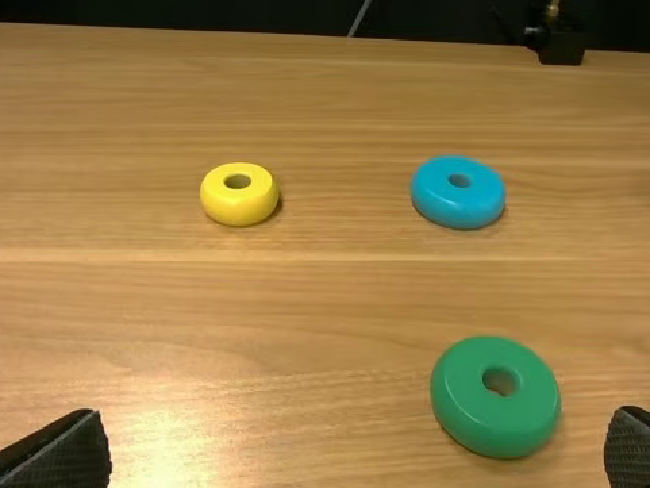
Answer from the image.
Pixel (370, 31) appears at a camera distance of 61 cm.
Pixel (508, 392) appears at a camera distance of 23 cm.
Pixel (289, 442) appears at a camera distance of 22 cm.
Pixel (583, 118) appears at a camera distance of 46 cm.
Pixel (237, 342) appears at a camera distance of 26 cm.
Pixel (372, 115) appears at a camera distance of 45 cm.
